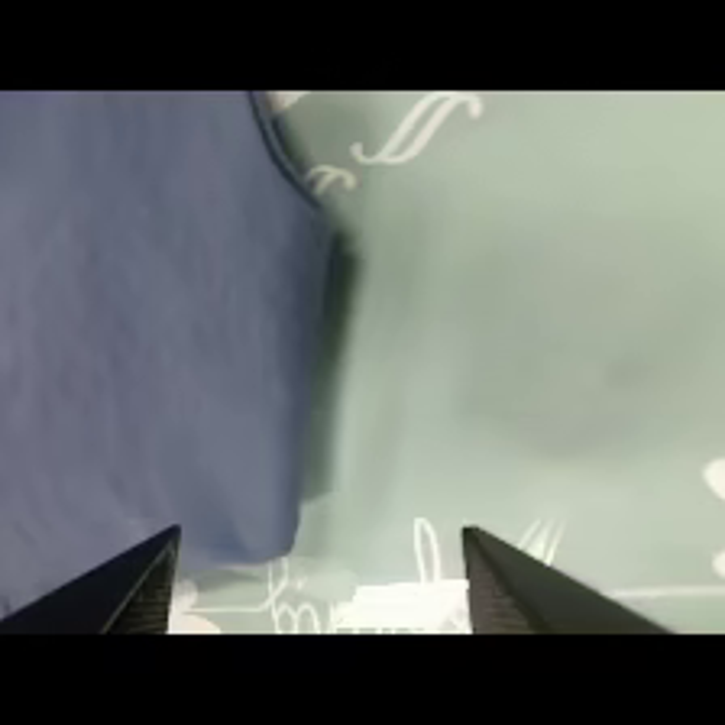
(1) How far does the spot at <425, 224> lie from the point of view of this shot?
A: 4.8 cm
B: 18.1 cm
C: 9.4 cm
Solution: B
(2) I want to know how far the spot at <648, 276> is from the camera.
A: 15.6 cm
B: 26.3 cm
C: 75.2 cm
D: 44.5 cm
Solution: A
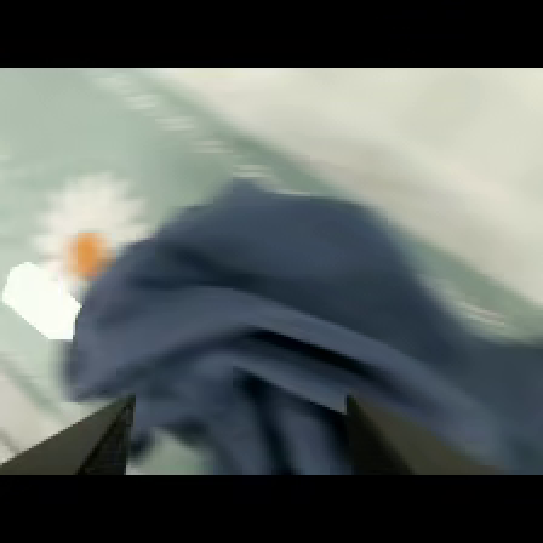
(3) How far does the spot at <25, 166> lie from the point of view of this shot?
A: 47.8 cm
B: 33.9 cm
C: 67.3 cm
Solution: A
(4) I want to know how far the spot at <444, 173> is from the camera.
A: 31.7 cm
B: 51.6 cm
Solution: A
